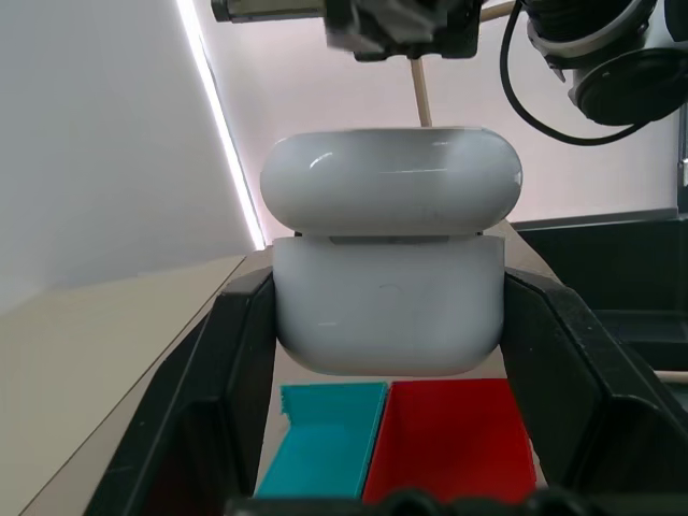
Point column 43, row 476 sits 12 inches from the camera.
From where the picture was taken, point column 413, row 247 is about 3 inches away.
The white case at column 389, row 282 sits 3 inches from the camera.
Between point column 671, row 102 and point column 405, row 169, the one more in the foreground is point column 405, row 169.
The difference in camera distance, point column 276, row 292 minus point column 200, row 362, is 1 inch.
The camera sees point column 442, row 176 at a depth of 3 inches.
